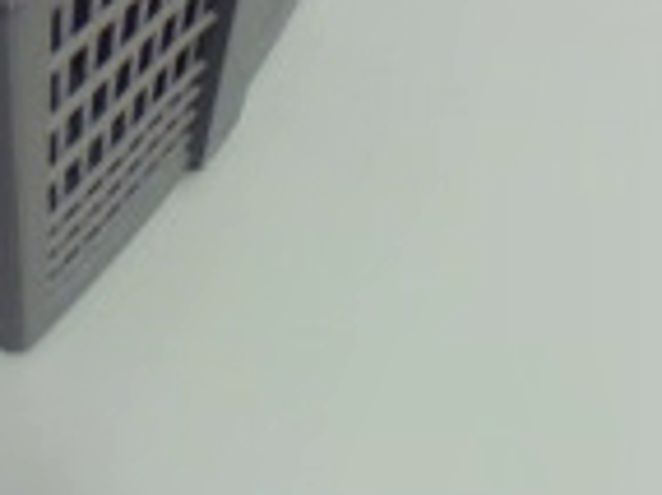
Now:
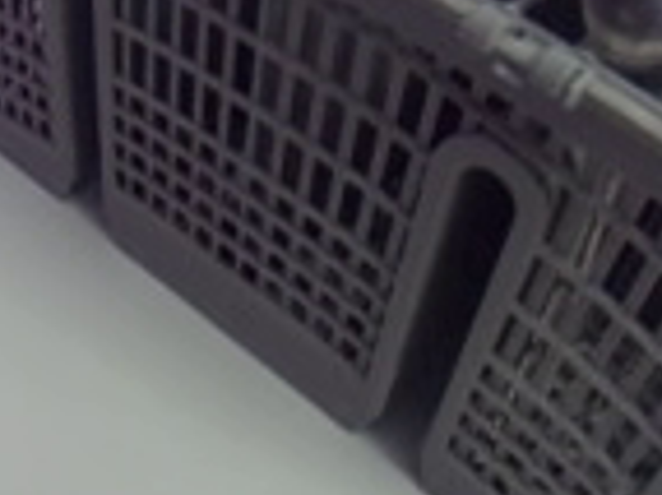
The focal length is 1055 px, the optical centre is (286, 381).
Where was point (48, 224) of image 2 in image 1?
out of view
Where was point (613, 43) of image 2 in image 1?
out of view
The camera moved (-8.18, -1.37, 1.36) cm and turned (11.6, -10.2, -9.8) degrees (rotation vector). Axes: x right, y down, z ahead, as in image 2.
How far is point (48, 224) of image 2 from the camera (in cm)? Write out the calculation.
Match in image 1: out of view, so can't triangulate
Estimated depth ≈ 26.6 cm
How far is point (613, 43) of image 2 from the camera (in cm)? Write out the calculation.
Match in image 1: out of view, so can't triangulate
Estimated depth ≈ 13.3 cm
